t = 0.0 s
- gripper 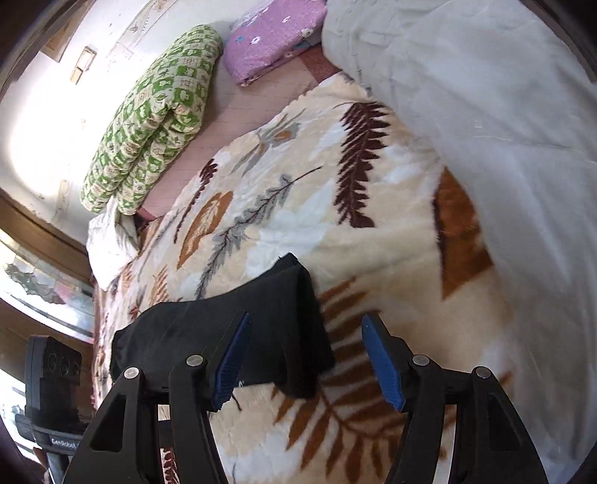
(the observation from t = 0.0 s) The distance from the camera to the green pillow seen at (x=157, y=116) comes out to 30cm.
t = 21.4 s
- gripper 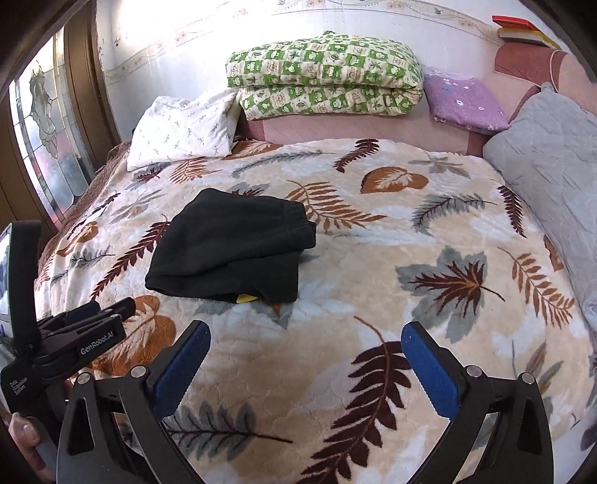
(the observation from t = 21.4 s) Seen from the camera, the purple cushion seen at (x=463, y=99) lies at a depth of 43cm.
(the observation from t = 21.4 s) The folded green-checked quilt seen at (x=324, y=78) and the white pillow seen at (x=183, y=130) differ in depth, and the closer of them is the folded green-checked quilt.
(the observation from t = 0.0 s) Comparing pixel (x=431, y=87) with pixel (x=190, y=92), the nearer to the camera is pixel (x=431, y=87).
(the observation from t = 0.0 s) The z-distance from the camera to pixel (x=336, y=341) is 15cm.
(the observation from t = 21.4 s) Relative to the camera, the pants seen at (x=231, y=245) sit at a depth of 23cm.
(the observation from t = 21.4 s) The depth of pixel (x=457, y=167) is 46cm.
